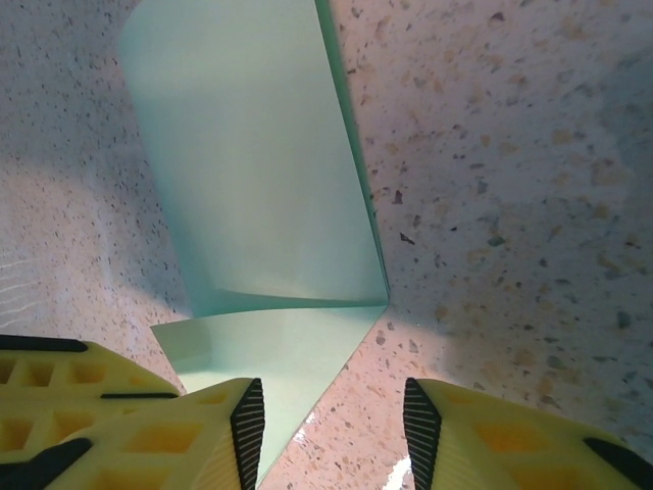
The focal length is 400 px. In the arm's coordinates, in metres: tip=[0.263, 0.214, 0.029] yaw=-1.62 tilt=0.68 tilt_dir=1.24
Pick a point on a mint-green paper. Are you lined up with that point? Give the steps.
Mint-green paper: at (248, 142)
Spot straight below the gripper: (385, 355)
Error right in the image ≈ -0.049 m
Error up in the image ≈ 0.057 m
Image right, in the arm's axes = (cos(yaw), sin(yaw)) = (cos(-1.62), sin(-1.62)) = (-0.049, -0.999)
Image up, in the arm's axes = (-sin(yaw), cos(yaw)) = (0.999, -0.049)
Move = error right · image right + error up · image up = -0.049 · (-0.049, -0.999) + 0.057 · (0.999, -0.049) = (0.059, 0.046) m
Goal = tip + move = (0.263, 0.214) + (0.059, 0.046) = (0.322, 0.260) m
Distance to move = √(0.059² + 0.046²) = 0.075 m
Lined up (within 0.02 m)? 0.075 ≥ 0.02, so no
